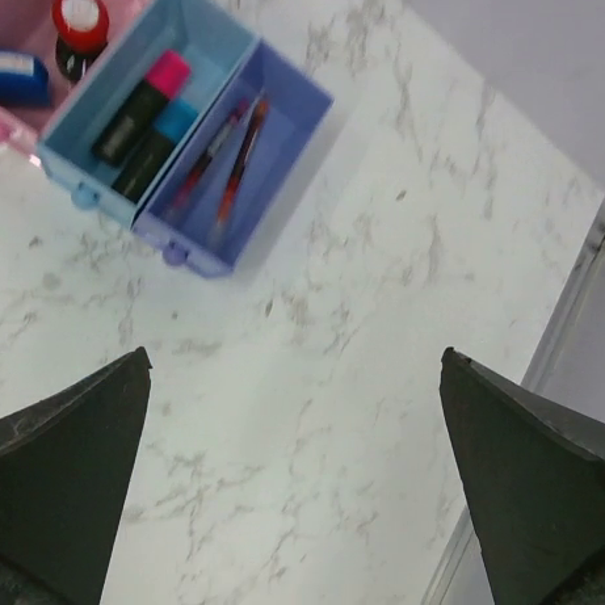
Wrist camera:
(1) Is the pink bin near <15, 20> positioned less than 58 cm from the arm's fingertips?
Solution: Yes
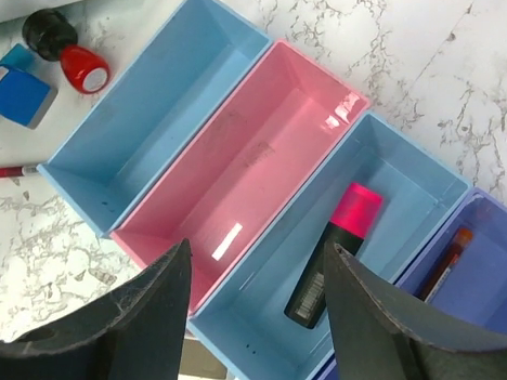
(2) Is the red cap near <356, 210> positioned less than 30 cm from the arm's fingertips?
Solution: Yes
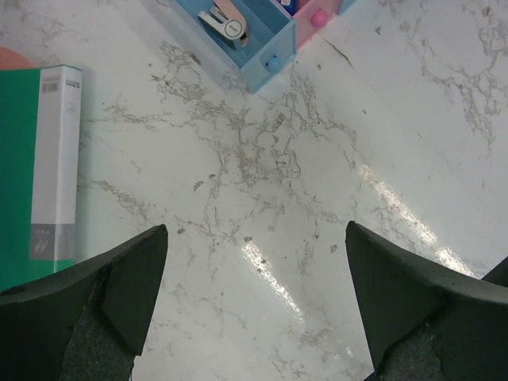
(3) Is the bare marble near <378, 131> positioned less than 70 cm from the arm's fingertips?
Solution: Yes
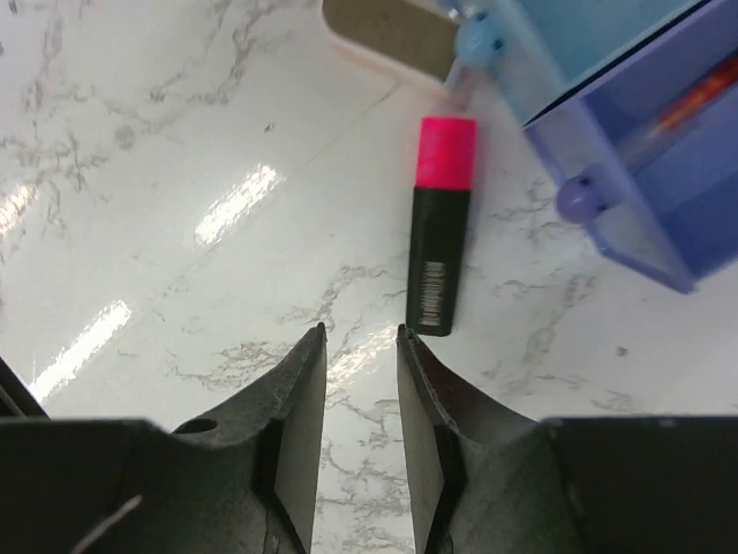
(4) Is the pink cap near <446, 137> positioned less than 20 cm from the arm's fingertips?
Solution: Yes
